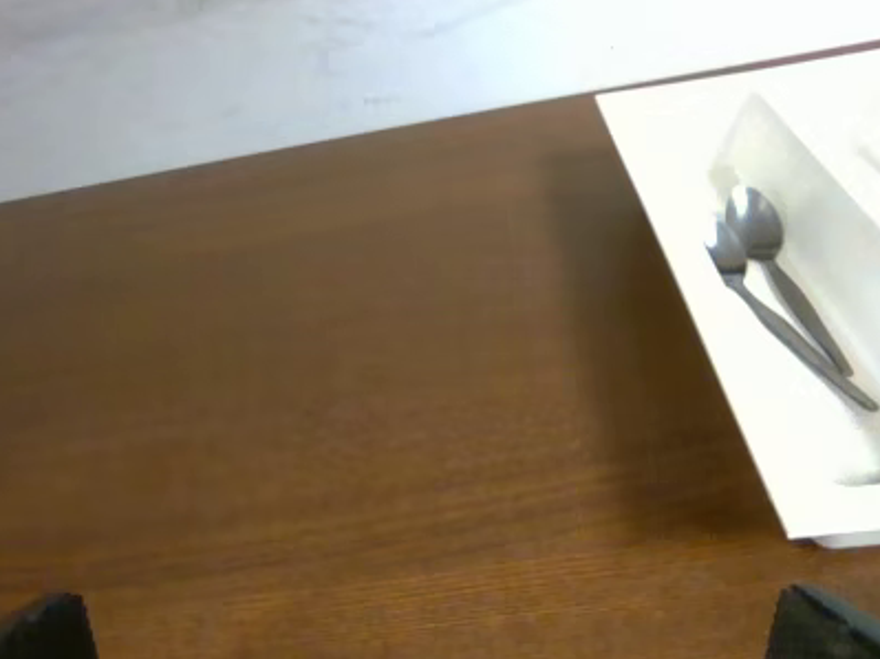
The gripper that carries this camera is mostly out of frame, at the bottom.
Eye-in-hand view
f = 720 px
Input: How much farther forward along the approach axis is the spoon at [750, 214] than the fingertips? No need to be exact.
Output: ~30 cm.
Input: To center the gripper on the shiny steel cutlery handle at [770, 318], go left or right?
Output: Right.
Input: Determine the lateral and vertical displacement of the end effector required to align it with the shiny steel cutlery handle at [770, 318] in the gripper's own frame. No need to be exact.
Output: Right 16 cm; down 5 cm.
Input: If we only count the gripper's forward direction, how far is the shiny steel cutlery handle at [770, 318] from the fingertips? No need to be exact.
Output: ~25 cm.
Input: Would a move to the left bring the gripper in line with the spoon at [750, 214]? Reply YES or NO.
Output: NO.
